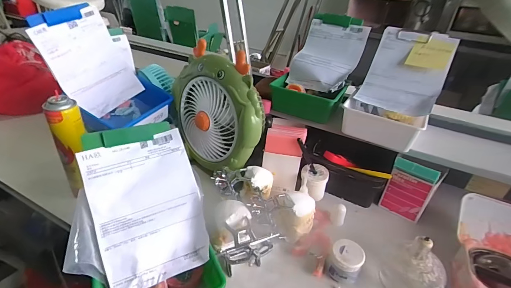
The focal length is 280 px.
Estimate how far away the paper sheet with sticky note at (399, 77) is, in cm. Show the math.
Opposite edges: (433, 33), (403, 115)
Real span ≈ 17.4 cm
Span in the image = √((433 - 403)² + (115 - 33)²) = 87 px
Distance = focal length × real span / span in the image = 280 × 17.4 / 87 = 56.0 cm
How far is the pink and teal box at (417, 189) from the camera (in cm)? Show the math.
Opposite edges: (422, 164), (401, 216)
Real span ≈ 11.3 cm
Span in the image = √((422 - 401)² + (216 - 164)²) = 56 px
Distance = focal length × real span / span in the image = 280 × 11.3 / 56 = 56.5 cm
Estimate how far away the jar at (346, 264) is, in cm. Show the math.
Opposite edges: (346, 239), (346, 283)
Real span ≈ 7.4 cm
Span in the image = 283 - 239 = 44 px
Distance = focal length × real span / span in the image = 280 × 7.4 / 44 = 47.1 cm
